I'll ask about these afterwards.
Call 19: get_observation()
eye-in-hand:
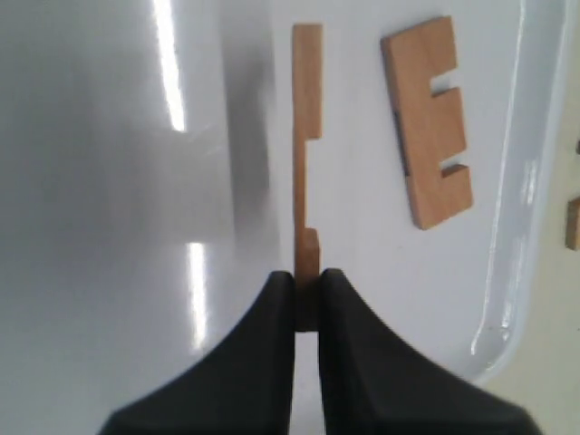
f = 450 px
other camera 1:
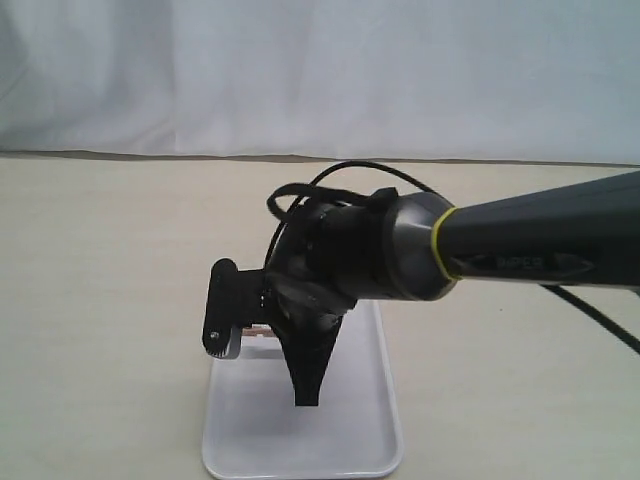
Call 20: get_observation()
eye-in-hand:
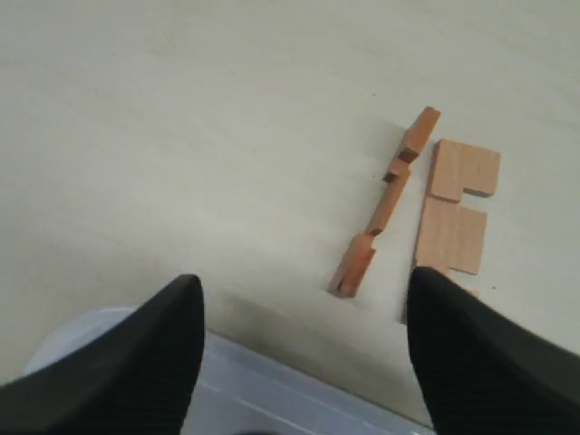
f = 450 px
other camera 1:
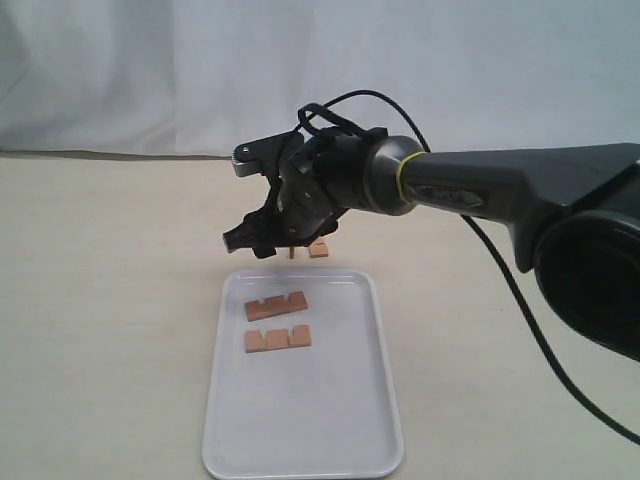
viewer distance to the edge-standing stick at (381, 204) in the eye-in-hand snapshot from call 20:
17.6cm
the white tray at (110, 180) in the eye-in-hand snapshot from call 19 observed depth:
13.3cm
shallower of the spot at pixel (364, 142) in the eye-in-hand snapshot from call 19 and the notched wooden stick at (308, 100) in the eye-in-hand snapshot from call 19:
The notched wooden stick at (308, 100) in the eye-in-hand snapshot from call 19
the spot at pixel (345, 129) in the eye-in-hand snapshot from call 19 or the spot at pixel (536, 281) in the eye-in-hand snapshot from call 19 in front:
The spot at pixel (345, 129) in the eye-in-hand snapshot from call 19
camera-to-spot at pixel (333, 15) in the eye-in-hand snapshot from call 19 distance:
14.7cm
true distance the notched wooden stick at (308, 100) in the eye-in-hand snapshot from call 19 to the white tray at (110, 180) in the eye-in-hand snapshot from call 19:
6.9cm
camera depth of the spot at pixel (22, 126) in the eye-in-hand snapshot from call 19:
12.2cm
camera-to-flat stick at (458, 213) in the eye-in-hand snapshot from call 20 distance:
17.6cm
